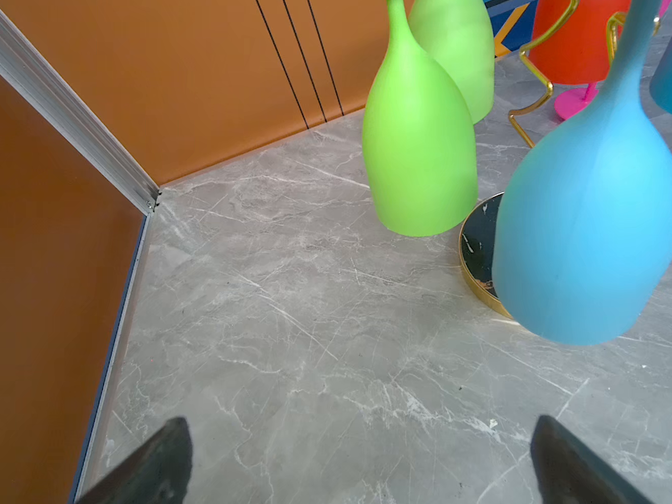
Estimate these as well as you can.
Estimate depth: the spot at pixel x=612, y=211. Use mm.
From the viewpoint of this photo, the spot at pixel x=612, y=211 is 125 mm away.
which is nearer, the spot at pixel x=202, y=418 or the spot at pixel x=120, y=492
Depth-wise, of the spot at pixel x=202, y=418 and the spot at pixel x=120, y=492, the nearer is the spot at pixel x=120, y=492.
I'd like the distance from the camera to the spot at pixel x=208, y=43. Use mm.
Along the camera's viewing axis, the spot at pixel x=208, y=43 is 548 mm out.
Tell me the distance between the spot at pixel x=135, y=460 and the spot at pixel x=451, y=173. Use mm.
The actual distance between the spot at pixel x=135, y=460 and the spot at pixel x=451, y=173 is close to 203 mm.
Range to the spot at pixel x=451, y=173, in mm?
Measured from the camera, the spot at pixel x=451, y=173 is 217 mm away.
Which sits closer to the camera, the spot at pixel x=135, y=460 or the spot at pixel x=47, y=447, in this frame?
When the spot at pixel x=135, y=460 and the spot at pixel x=47, y=447 are compared by distance to the camera, the closer is the spot at pixel x=135, y=460.
